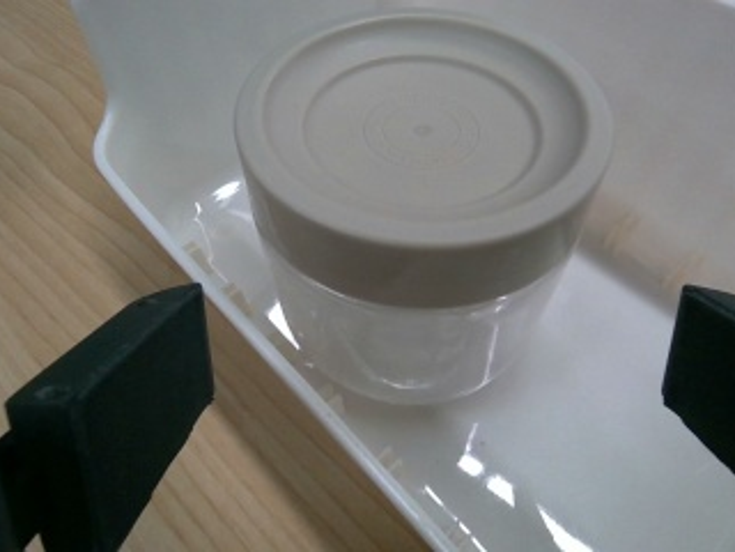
Which one's further back, the beige screw lid at (423, 127) or point (214, 175)? Tell me briefly.
Point (214, 175) is more distant.
Pick the farther one: the jar at (419, 194) or point (1, 415). Tell me briefly.
That's point (1, 415).
Need the closer of point (501, 290) and point (104, 438) to the camera. Tell me briefly.
Point (104, 438) is nearer the lens.
